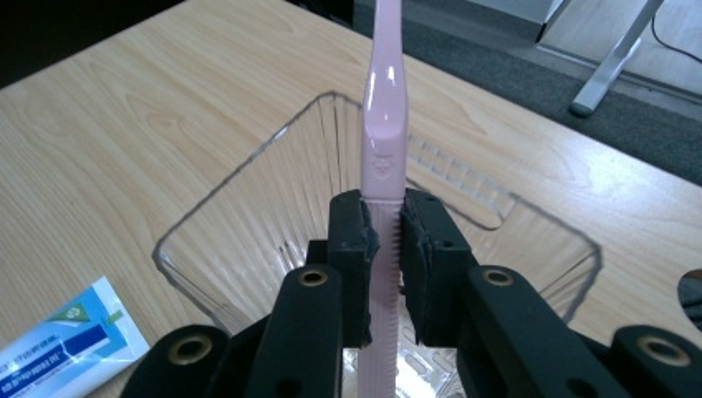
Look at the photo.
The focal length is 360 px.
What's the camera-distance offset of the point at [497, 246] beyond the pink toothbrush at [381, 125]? 4.5 cm
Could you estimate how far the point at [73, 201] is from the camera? 26.1 cm
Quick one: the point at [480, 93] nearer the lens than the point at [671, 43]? yes
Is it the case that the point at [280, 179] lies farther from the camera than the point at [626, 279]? no
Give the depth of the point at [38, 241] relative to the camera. 24.3 cm
